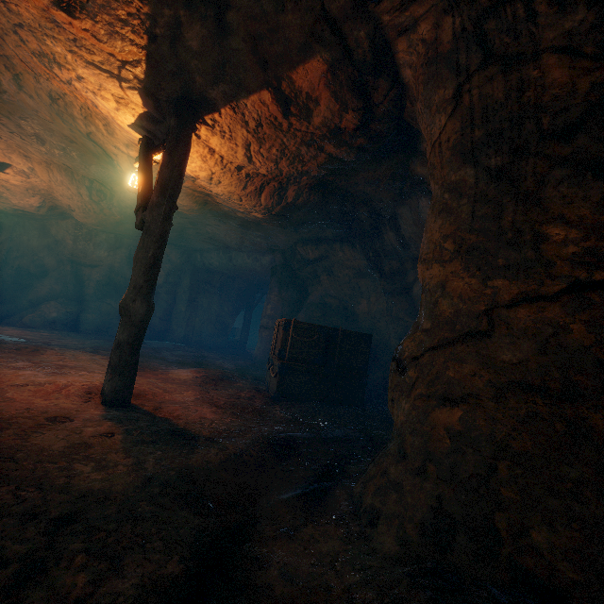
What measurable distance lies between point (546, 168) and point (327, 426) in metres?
4.15

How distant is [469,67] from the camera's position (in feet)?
9.19

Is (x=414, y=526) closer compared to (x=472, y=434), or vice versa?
(x=414, y=526)

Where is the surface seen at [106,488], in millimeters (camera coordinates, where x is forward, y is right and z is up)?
(2193, -1422, -1354)

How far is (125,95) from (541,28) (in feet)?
18.1

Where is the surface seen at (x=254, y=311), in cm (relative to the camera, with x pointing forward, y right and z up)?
(2619, -413, -86)

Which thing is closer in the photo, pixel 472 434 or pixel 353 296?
pixel 472 434

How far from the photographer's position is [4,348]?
20.5ft

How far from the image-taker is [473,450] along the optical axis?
195cm

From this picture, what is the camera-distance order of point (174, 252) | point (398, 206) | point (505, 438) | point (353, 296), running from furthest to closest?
point (174, 252) > point (353, 296) > point (398, 206) > point (505, 438)

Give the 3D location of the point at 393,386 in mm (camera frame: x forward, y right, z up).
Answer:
(2896, 873, -810)

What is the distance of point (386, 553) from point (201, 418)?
9.80 feet

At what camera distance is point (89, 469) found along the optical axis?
240cm

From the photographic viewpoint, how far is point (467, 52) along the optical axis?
2807 mm

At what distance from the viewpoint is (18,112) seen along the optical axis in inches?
275

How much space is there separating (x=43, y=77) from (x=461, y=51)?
282 inches

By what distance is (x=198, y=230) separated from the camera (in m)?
13.1

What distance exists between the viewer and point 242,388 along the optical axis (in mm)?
6844

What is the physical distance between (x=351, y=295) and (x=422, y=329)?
9.19 metres

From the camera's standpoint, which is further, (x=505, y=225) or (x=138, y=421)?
(x=138, y=421)

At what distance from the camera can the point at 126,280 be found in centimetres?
1528

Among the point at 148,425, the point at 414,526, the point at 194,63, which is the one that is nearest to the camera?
the point at 414,526

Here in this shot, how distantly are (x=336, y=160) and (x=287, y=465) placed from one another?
524 cm
